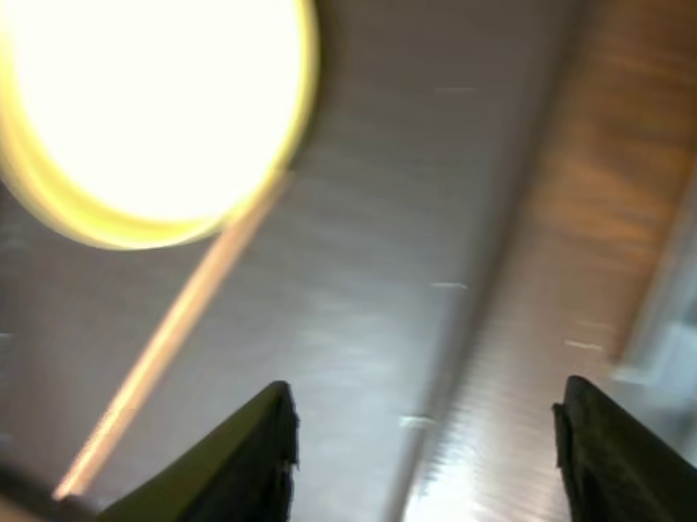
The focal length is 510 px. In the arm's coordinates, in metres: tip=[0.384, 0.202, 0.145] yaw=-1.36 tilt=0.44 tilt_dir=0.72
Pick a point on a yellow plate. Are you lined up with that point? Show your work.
Yellow plate: at (140, 98)
Where the gripper would land: (491, 297)
Error right in the image ~ -0.190 m
Error up in the image ~ 0.101 m
Image right, in the arm's axes = (cos(yaw), sin(yaw)) = (cos(-1.36), sin(-1.36)) = (0.209, -0.978)
Image up, in the arm's axes = (-sin(yaw), cos(yaw)) = (0.978, 0.209)
Move = error right * image right + error up * image up = -0.190 * (0.209, -0.978) + 0.101 * (0.978, 0.209) = (0.059, 0.207) m
New position = tip + move = (0.384, 0.202) + (0.059, 0.207) = (0.443, 0.409) m
Distance to move = sqrt(0.059**2 + 0.207**2) = 0.215 m
Lined up (within 0.02 m)? 0.215 >= 0.02, so no
